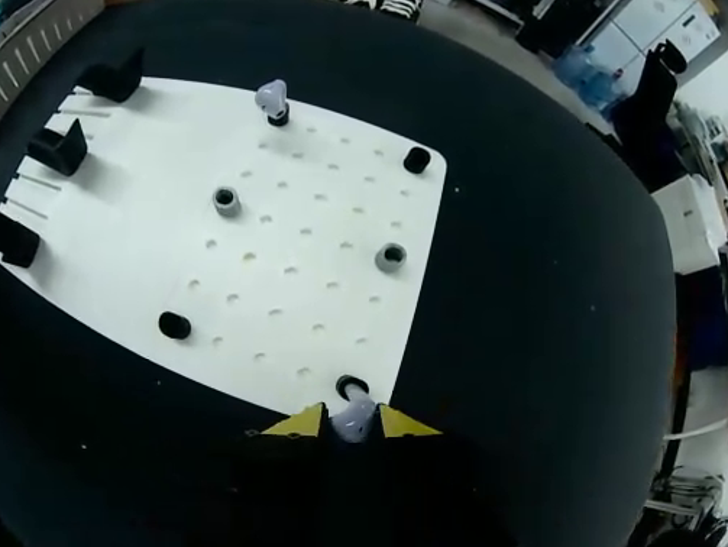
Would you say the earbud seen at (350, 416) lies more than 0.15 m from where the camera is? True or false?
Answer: False.
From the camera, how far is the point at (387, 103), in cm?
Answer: 18.4 cm.
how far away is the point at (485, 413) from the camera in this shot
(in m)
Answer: 0.145 m.
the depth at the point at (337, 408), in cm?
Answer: 12.2 cm.
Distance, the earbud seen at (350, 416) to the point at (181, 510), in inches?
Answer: 4.5 in.
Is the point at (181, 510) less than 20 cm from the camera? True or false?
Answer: True.
